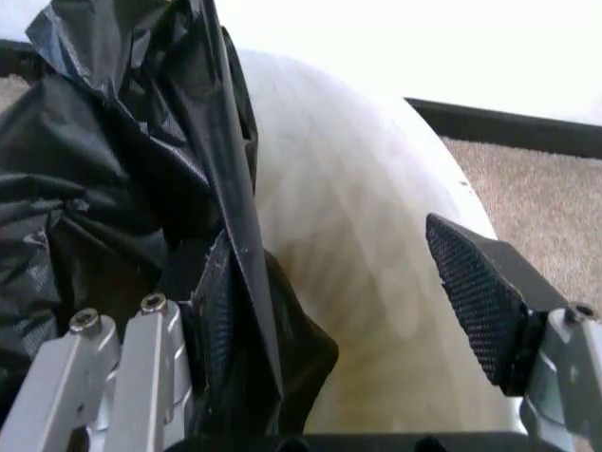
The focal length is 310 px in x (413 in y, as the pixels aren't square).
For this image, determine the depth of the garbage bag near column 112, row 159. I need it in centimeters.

Relative to the camera, the garbage bag near column 112, row 159 sits at a depth of 14.6 cm.

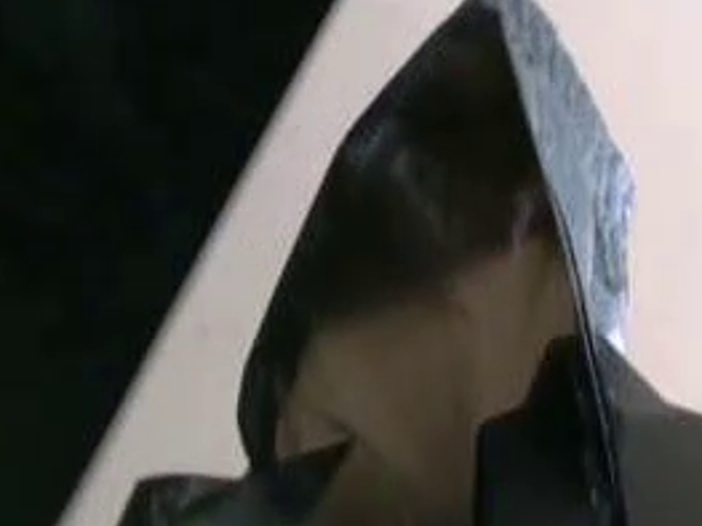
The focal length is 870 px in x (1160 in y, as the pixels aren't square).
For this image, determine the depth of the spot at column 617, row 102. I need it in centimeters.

Relative to the camera, the spot at column 617, row 102 sits at a depth of 57.9 cm.

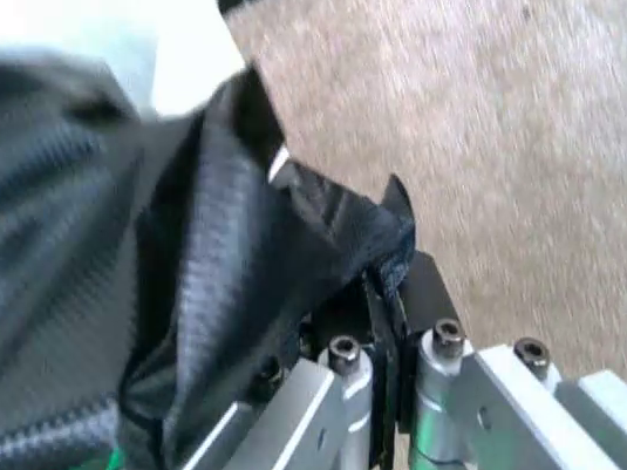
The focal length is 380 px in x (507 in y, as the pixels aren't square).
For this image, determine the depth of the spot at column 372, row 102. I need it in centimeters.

Relative to the camera, the spot at column 372, row 102 sits at a depth of 39.8 cm.

